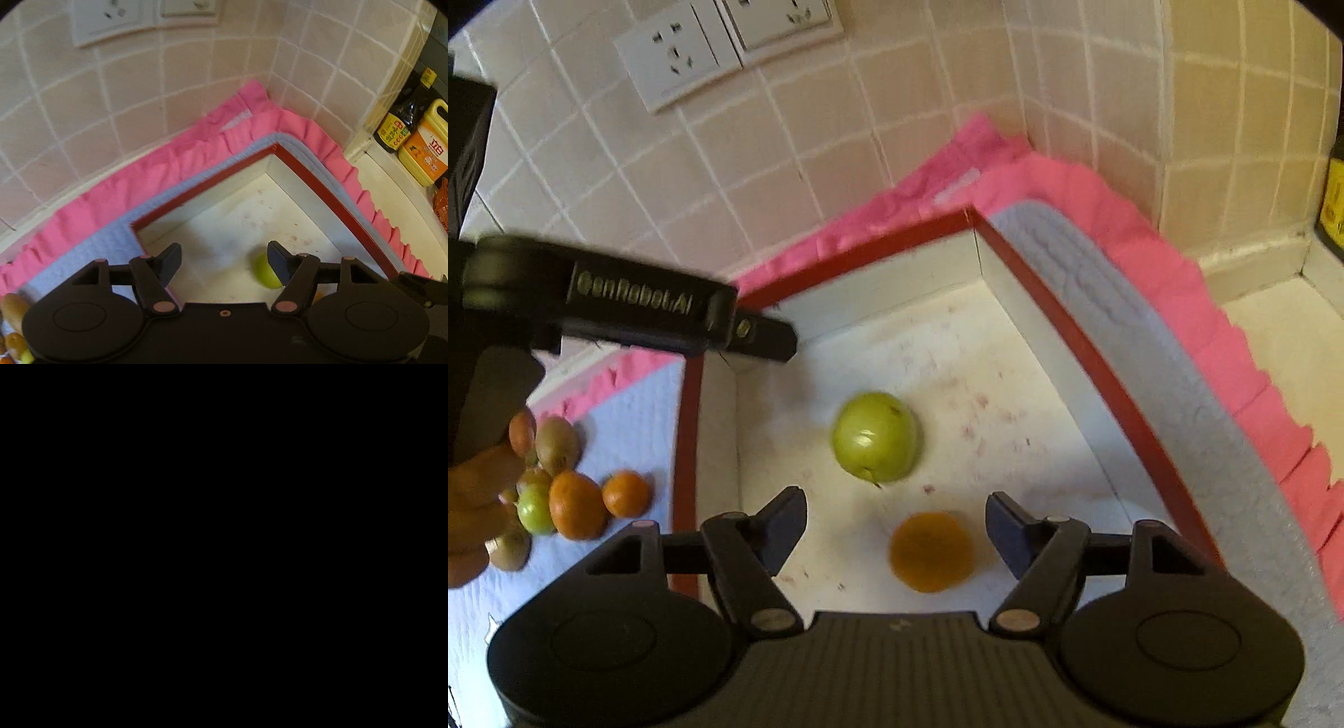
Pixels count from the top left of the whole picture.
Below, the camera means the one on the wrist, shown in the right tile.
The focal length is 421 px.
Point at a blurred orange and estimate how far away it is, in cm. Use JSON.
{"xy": [931, 552], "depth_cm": 18.9}
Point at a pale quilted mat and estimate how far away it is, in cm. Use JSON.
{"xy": [1121, 292], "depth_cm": 26.7}
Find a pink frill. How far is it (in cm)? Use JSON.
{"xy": [1204, 314], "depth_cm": 23.5}
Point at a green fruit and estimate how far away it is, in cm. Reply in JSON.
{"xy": [875, 438], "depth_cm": 22.9}
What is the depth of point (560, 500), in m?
0.244
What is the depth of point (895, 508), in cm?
23.8
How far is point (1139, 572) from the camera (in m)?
0.064
